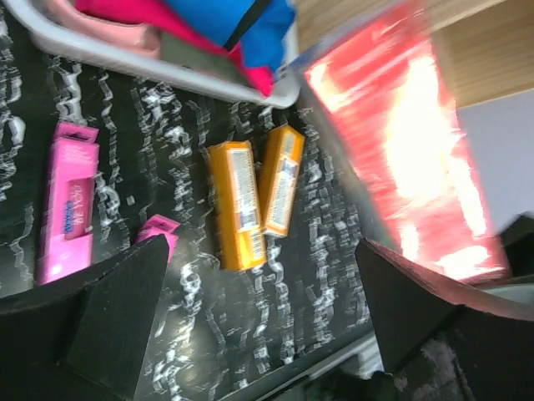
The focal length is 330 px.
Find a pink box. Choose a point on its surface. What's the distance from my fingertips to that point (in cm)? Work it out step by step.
Where the fingertips would meet: at (264, 245), depth ≈ 14.9 cm
Pink box: at (68, 236), depth ≈ 32.3 cm
Ahead = object depth − fingertip depth = 32.3 − 14.9 = 17.4 cm
Right of the fingertips ≈ -19.9 cm
Down from the fingertips ≈ 1.3 cm
Straight-line distance = √(ahead² + right² + down²) = √(17.4² + (-19.9)² + 1.3²) = 26.5 cm
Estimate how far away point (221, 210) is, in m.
0.487
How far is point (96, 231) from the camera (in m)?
0.370
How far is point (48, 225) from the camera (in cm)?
31.3
